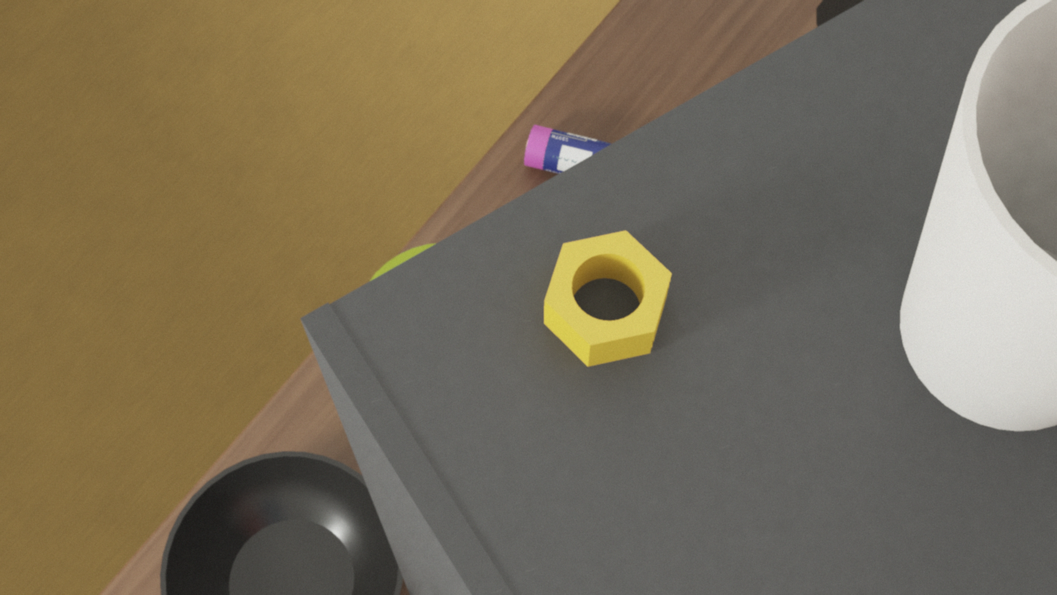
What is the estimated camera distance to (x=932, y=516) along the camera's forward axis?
1.269 ft

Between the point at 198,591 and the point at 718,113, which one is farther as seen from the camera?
the point at 198,591

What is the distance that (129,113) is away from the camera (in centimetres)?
184.3

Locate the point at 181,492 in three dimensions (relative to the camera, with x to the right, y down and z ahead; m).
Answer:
(-0.406, 0.227, 1.640)

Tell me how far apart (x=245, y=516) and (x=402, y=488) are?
1.353 ft

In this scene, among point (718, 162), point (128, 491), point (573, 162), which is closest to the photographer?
point (718, 162)

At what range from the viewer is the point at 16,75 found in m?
1.87

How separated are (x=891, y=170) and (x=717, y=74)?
1.637 ft

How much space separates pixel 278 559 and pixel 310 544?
1.9 centimetres

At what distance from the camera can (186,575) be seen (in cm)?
76.5

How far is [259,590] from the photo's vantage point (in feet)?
2.56

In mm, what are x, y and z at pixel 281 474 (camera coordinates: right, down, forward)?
(-139, 99, 786)

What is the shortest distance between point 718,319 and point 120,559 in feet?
4.40

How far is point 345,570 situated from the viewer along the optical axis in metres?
0.78

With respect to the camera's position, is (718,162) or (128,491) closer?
(718,162)

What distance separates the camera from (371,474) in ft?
1.66

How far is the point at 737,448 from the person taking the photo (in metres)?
0.40
